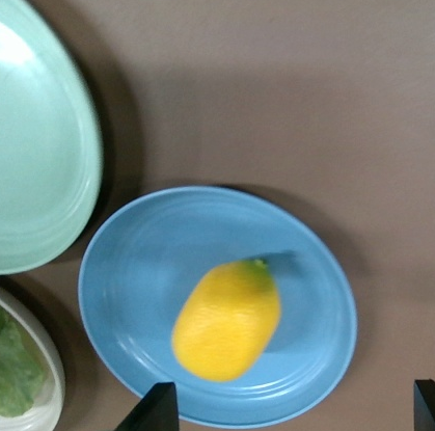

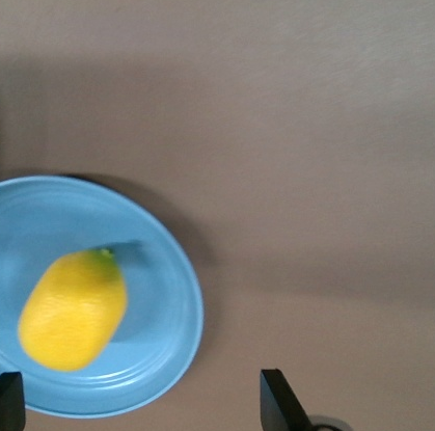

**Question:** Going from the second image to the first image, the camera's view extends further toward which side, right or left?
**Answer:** left

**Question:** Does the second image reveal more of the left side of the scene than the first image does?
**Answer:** no

